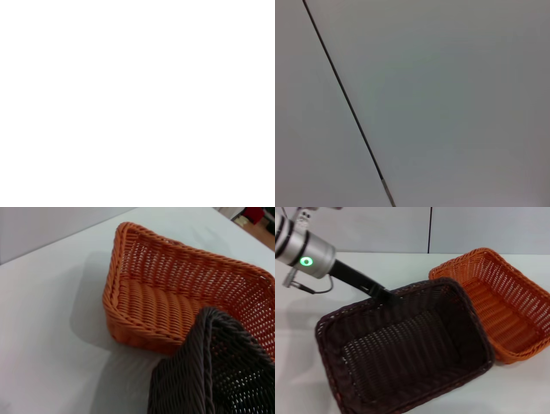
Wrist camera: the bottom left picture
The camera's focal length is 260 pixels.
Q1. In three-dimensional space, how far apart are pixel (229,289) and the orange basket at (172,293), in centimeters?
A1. 11.4 centimeters or so.

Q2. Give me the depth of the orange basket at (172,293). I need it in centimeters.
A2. Maybe 49.3 centimeters.

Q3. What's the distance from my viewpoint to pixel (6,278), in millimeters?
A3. It's 403 millimeters away.

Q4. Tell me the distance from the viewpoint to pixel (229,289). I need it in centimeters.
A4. Around 50.8 centimeters.

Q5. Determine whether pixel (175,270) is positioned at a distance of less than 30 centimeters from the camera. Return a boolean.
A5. False

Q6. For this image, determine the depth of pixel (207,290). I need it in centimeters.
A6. 50.5 centimeters or so.

